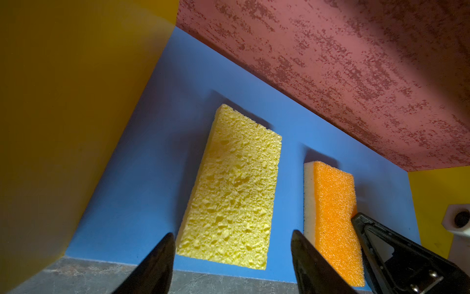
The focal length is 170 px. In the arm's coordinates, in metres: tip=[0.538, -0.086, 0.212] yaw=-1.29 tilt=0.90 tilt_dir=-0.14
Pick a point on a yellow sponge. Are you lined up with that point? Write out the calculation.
Yellow sponge: pixel (224, 233)
Where the gripper would land if lowered straight down: (211, 231)
Gap right in the picture ≈ 0.010 m
Gap up in the picture ≈ -0.002 m
Picture right, in the arm's axes = (cos(yaw), sin(yaw)) = (cos(-1.29), sin(-1.29)) = (0.277, -0.961)
Picture up, in the arm's axes = (-sin(yaw), cos(yaw)) = (0.961, 0.277)
Move = gap right * picture right + gap up * picture up = 0.010 * (0.277, -0.961) + (-0.002) * (0.961, 0.277) = (0.001, -0.010) m
Target = tip + move = (0.538, -0.086) + (0.001, -0.010) = (0.539, -0.096) m
Distance to move = sqrt(0.001^2 + (-0.010)^2) = 0.010 m
Lined up (within 0.02 m)? 0.010 < 0.02, so yes
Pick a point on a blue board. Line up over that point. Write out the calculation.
Blue board: pixel (136, 207)
Where the gripper would land if lowered straight down: (211, 231)
Gap right in the picture ≈ -0.054 m
Gap up in the picture ≈ 0.016 m
Picture right, in the arm's axes = (cos(yaw), sin(yaw)) = (cos(-1.29), sin(-1.29)) = (0.277, -0.961)
Picture up, in the arm's axes = (-sin(yaw), cos(yaw)) = (0.961, 0.277)
Move = gap right * picture right + gap up * picture up = -0.054 * (0.277, -0.961) + 0.016 * (0.961, 0.277) = (0.000, 0.056) m
Target = tip + move = (0.538, -0.086) + (0.000, 0.056) = (0.538, -0.030) m
Distance to move = sqrt(0.000^2 + 0.056^2) = 0.056 m
Already lined up (within 0.02 m)? 0.056 >= 0.02, so no
